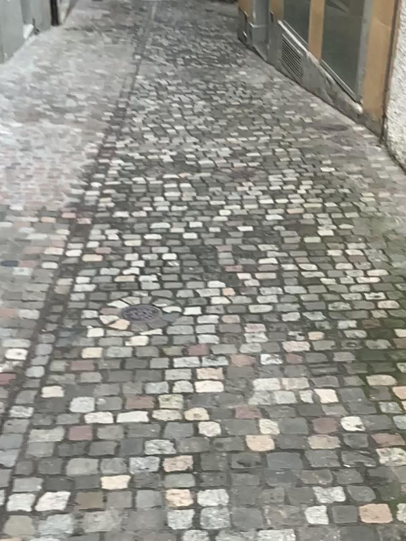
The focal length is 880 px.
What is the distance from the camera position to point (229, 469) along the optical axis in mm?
2693

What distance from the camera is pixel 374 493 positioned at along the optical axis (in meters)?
2.56

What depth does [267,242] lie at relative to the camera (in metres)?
4.57

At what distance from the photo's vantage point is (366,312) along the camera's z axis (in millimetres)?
3777

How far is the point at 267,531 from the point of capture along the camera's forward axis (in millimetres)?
2409

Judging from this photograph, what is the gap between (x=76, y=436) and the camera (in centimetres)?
287

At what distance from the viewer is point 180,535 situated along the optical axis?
7.86 feet

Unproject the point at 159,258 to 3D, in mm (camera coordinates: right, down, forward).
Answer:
(-213, -56, 4364)

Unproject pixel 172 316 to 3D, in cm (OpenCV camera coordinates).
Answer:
(-13, 20, 375)

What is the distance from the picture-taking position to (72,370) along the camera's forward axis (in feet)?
10.8

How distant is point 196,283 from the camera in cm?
409
